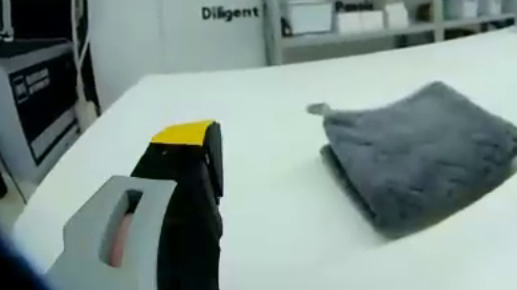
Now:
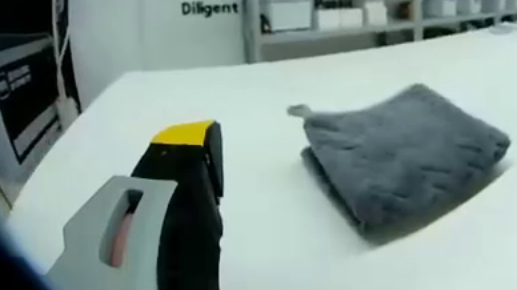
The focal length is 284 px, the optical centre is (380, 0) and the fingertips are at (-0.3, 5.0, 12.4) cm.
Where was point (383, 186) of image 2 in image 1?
[399, 181]
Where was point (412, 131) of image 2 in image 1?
[429, 127]
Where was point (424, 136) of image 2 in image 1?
[441, 132]
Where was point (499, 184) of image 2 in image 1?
[516, 179]
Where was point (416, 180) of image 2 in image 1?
[432, 174]
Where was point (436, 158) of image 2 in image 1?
[452, 154]
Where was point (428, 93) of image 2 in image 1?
[446, 91]
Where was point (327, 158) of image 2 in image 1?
[345, 155]
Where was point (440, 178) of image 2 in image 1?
[456, 173]
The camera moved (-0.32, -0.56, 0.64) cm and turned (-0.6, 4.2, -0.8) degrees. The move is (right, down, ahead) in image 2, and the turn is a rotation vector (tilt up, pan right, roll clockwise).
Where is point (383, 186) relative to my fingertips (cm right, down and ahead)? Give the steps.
Same point in image 1: (399, 181)
Lens distortion: too large to triangulate
Depth ≈ 19.9 cm
Right of the camera ≈ 0.2 cm
Down from the camera ≈ 15.5 cm
From the fingertips = (right, down, depth) - fingertips = (0.2, 15.5, 19.9) - (-0.3, 5.0, 12.4) = (0.5, 10.5, 7.5) cm
Between the fingers? no
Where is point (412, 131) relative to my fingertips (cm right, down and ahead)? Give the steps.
Same point in image 1: (429, 127)
Lens distortion: too large to triangulate
Depth ≈ 28.0 cm
Right of the camera ≈ 3.4 cm
Down from the camera ≈ 14.0 cm
From the fingertips = (right, down, depth) - fingertips = (3.4, 14.0, 28.0) - (-0.3, 5.0, 12.4) = (3.7, 9.0, 15.6) cm
Between the fingers? no
